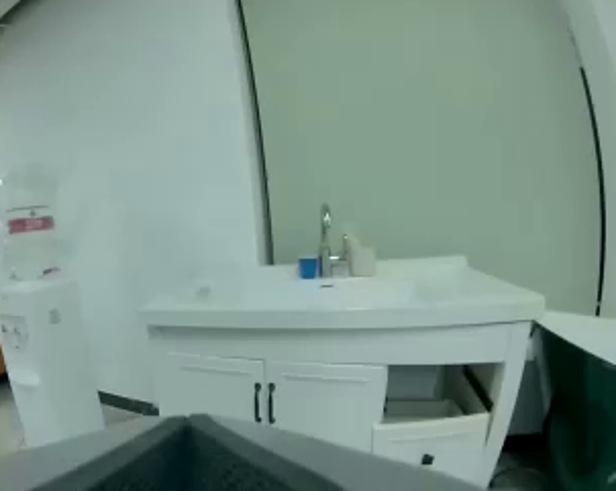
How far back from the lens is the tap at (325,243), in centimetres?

110.9 centimetres.

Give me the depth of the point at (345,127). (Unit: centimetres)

125.6 centimetres.

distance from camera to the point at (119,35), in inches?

44.9 inches.

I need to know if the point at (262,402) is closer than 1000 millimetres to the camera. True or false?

True.

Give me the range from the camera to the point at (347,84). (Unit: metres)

1.241 metres.

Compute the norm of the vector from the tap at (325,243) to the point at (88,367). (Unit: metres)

1.120 metres.

